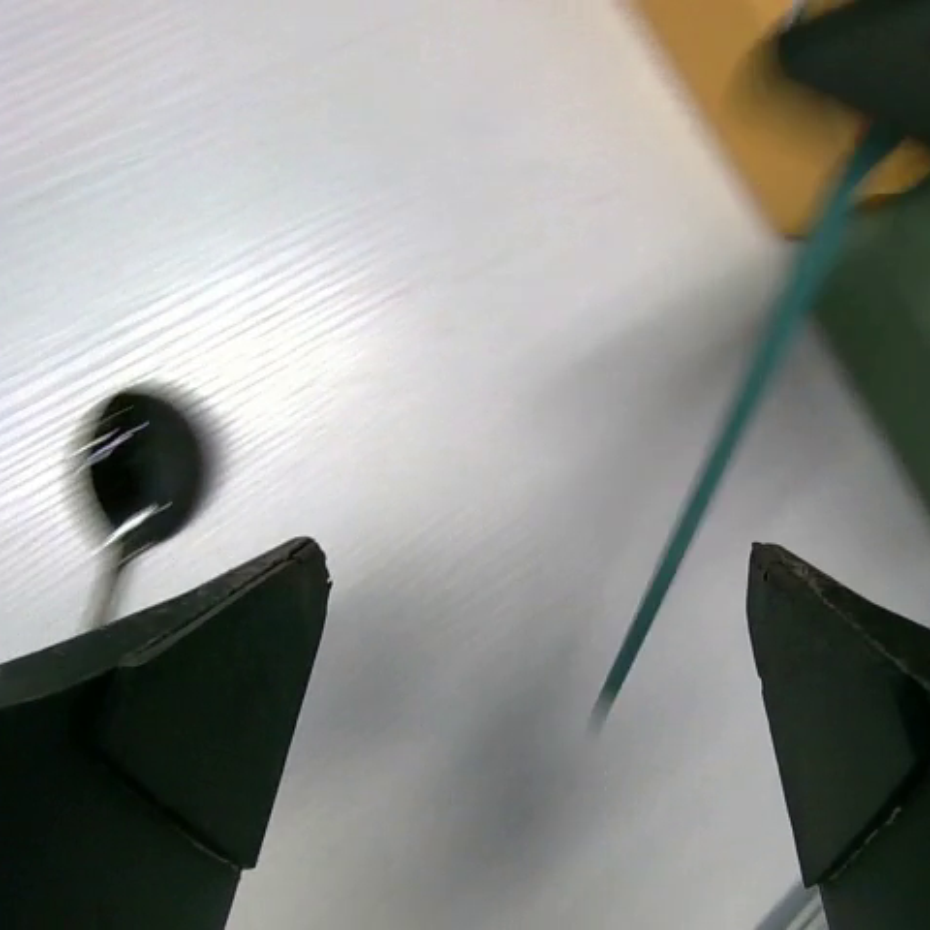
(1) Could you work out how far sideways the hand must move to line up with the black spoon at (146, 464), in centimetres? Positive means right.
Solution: -12.5
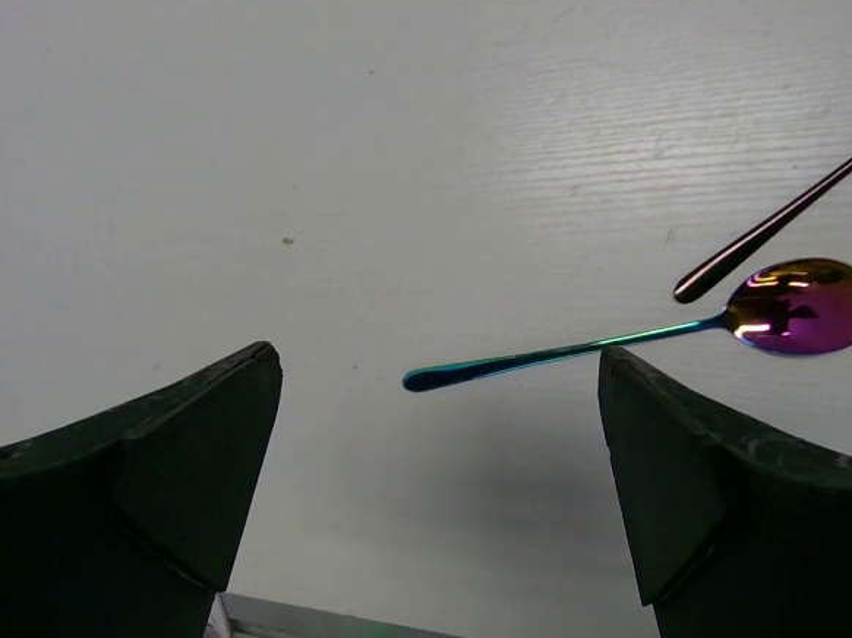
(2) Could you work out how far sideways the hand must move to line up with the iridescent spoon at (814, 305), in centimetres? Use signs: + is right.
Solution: 14.3
